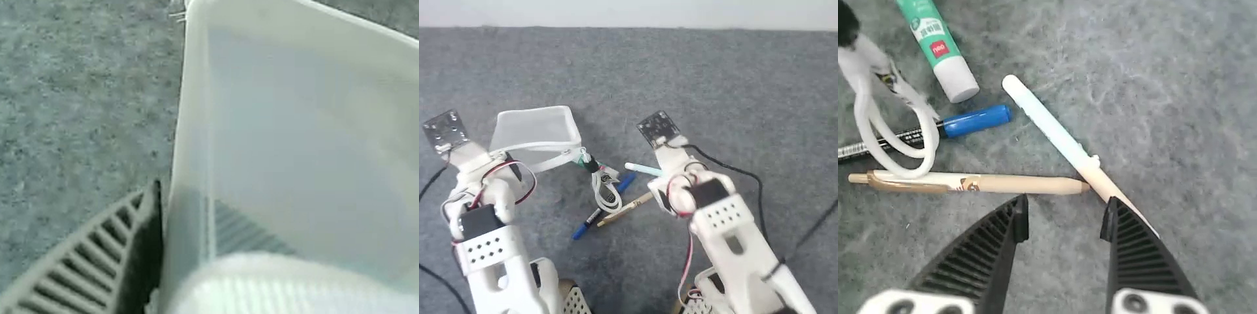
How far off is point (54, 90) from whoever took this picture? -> 0.257 m.
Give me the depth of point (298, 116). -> 0.234 m.
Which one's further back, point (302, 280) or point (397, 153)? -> Point (397, 153).
